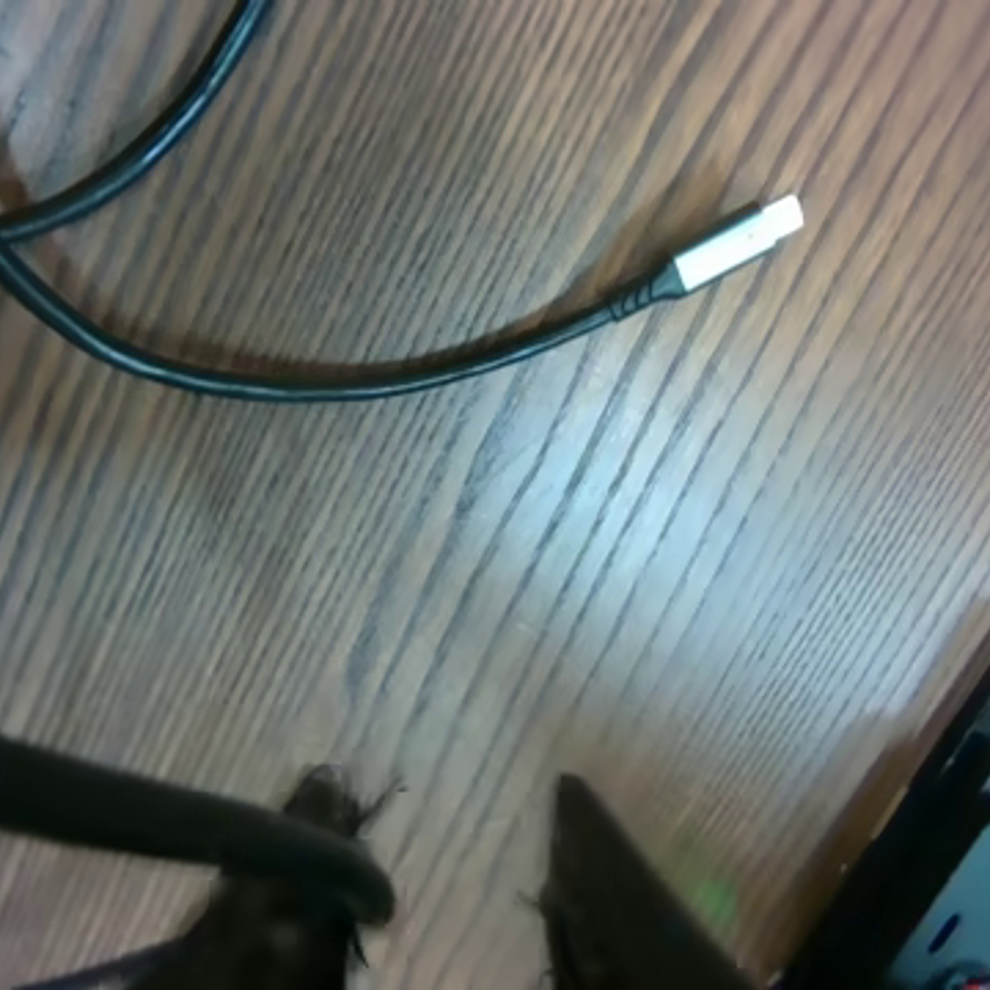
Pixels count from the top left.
> Left or right of the gripper: the silver plug @ [774, 226]?
(A) right
(B) left
A
> How far away along the pointing direction is the silver plug @ [774, 226] from the gripper fingertips?
(A) 8.0 cm
(B) 12.1 cm
B
